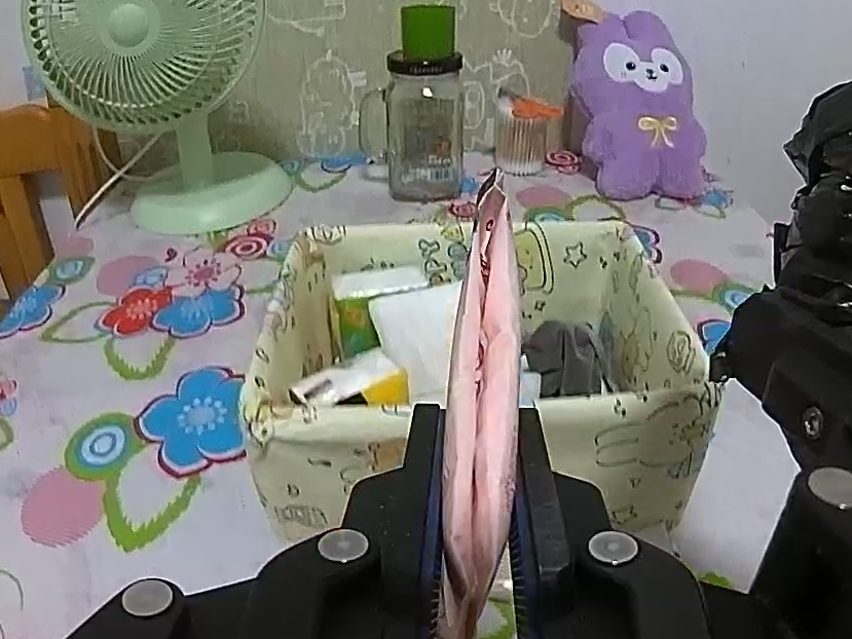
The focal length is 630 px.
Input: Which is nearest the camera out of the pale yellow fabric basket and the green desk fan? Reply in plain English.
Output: It looks like the pale yellow fabric basket is nearer.
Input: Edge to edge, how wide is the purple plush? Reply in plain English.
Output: That'd be about 13.1 cm.
